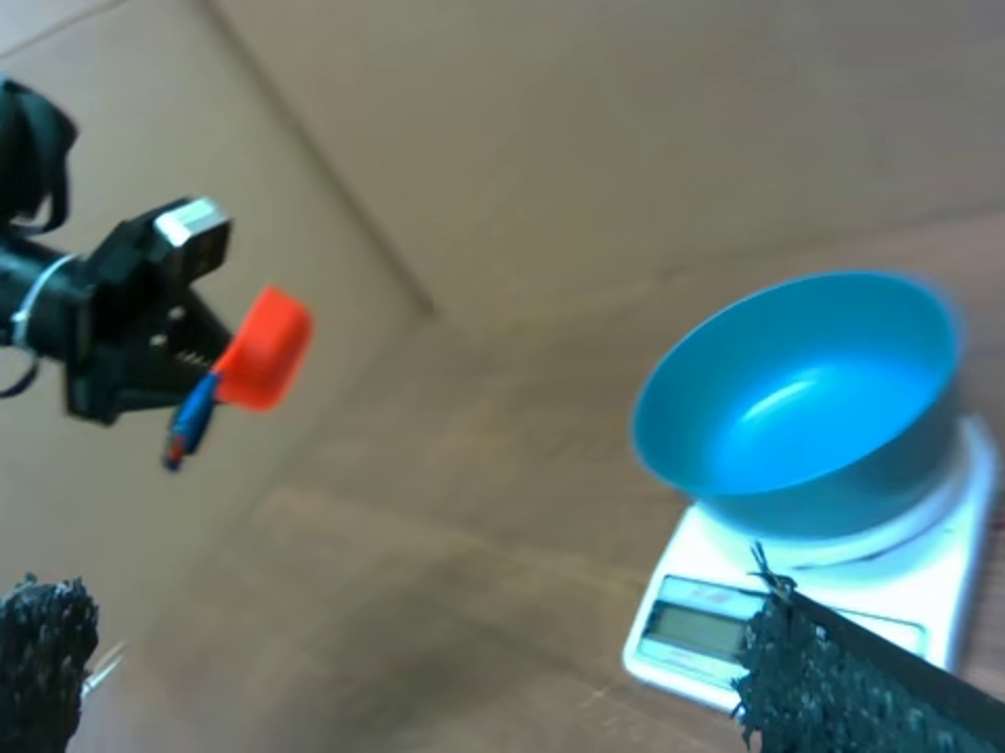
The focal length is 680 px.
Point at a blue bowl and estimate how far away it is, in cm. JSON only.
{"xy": [798, 408], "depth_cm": 41.5}
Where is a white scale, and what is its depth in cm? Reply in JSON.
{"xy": [890, 574], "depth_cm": 32.5}
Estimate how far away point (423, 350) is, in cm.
104.9
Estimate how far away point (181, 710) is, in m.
0.699
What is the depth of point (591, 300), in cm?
81.4
